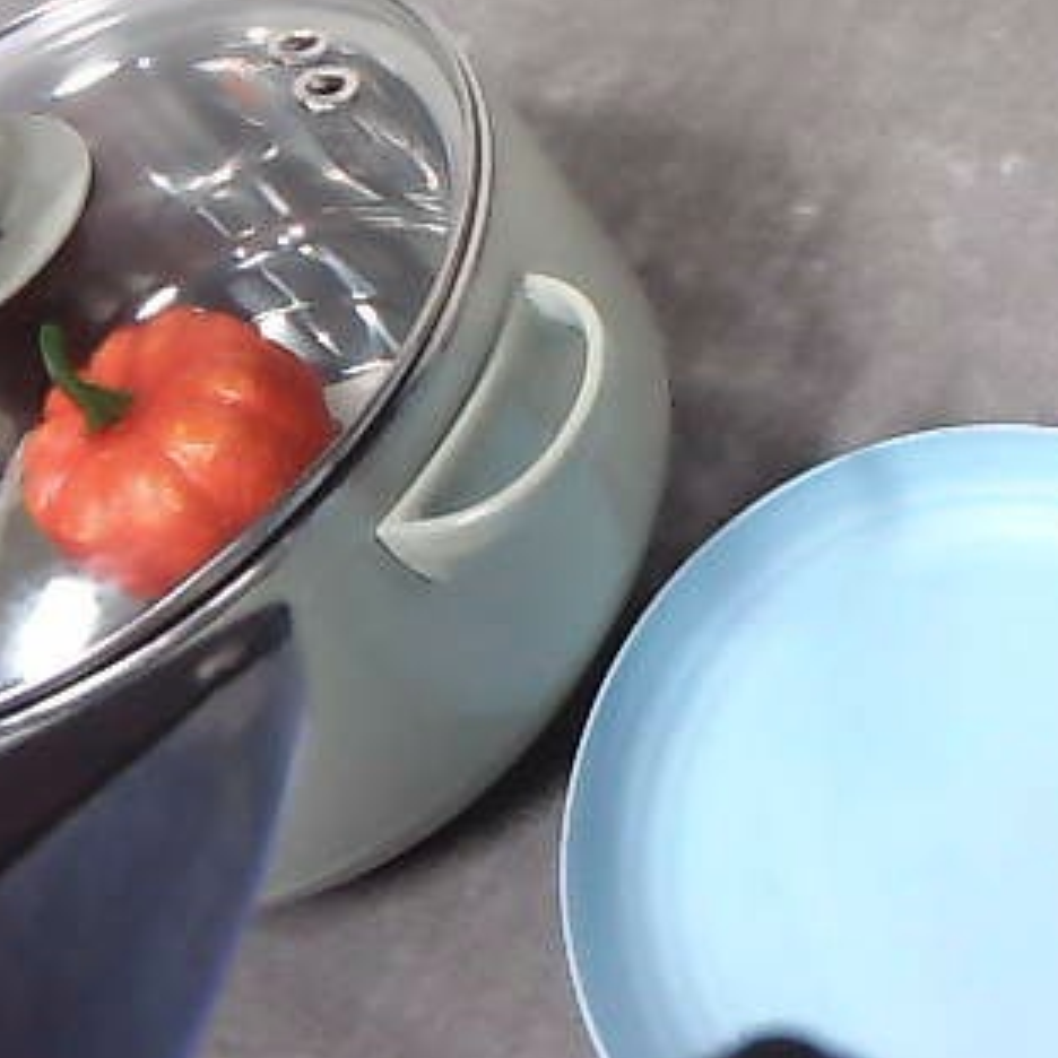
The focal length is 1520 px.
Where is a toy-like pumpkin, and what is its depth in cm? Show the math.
Position in the image: (171, 449)
Endpoints: (44, 529), (248, 326)
Size in the image = √((248 − 44)² + (529 − 326)²) = 288 px
True size ≈ 7.1 cm
Distance from the camera = focal length × true size ÷ size in the image = 1520 × 7.1 ÷ 288 = 37.5 cm
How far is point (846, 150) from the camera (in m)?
0.519
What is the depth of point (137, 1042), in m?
0.101
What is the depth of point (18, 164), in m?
0.355
